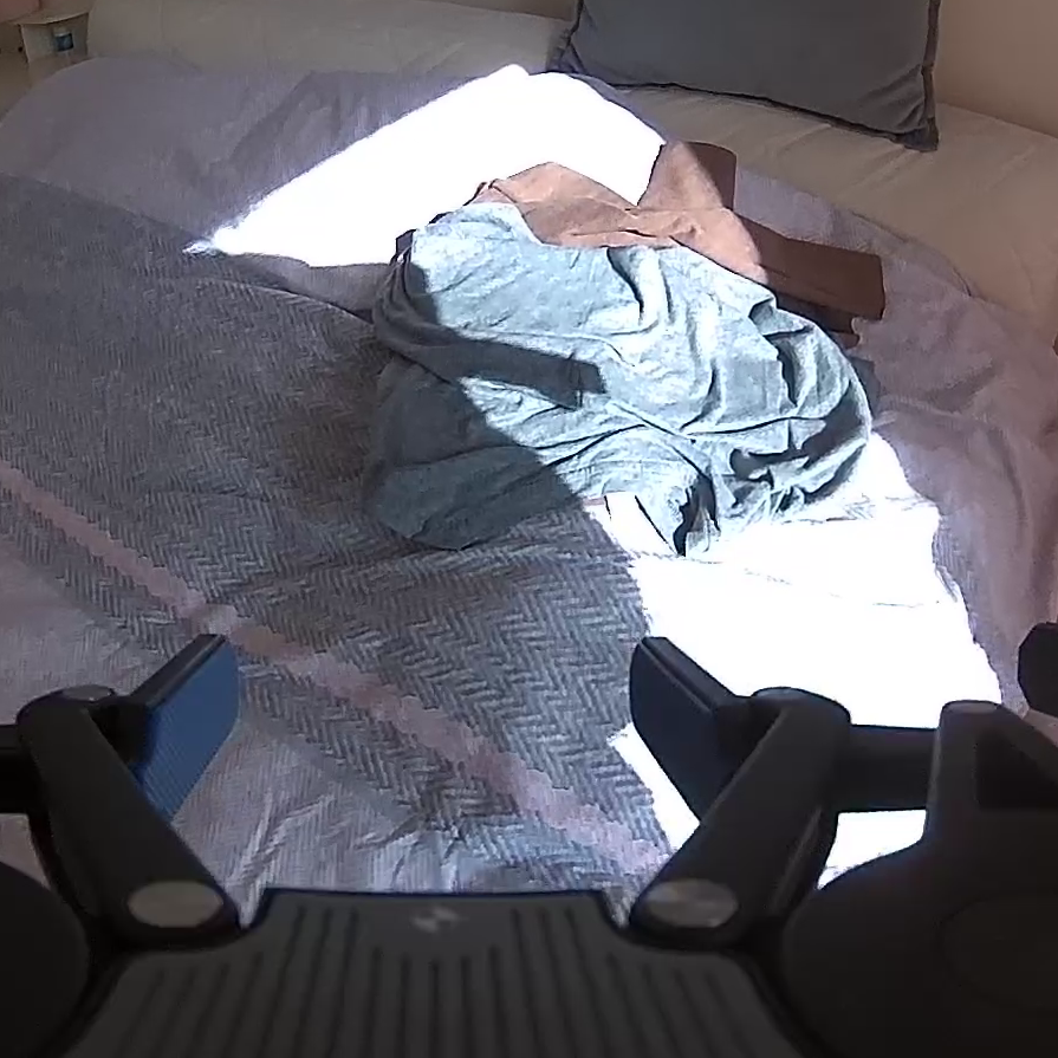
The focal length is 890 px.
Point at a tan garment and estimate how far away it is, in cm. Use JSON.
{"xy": [607, 216], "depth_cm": 63.6}
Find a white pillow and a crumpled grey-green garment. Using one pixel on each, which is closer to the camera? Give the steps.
White pillow: pixel (333, 28), depth ≈ 99.3 cm
Crumpled grey-green garment: pixel (607, 382), depth ≈ 55.7 cm
Comparison: 55.7 < 99.3
Closer to the camera: crumpled grey-green garment
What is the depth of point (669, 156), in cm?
66.9
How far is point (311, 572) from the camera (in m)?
0.604
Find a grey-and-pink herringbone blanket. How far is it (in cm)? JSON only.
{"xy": [75, 417], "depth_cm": 74.9}
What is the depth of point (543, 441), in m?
0.547
